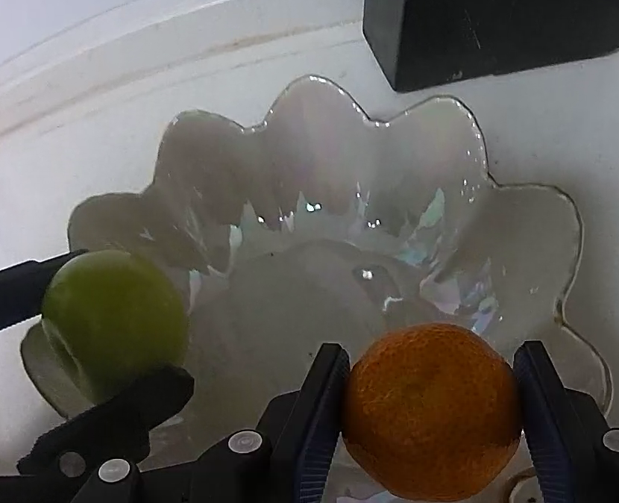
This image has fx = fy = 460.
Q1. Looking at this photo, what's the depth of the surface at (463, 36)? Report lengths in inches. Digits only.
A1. 9.0

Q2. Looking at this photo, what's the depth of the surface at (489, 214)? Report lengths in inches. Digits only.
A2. 6.0

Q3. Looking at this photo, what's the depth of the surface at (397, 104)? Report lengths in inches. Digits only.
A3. 10.3

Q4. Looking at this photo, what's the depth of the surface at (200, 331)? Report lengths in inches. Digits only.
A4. 7.7

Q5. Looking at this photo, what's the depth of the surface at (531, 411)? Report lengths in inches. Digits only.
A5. 3.5

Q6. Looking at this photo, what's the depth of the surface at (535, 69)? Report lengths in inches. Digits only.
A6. 10.0

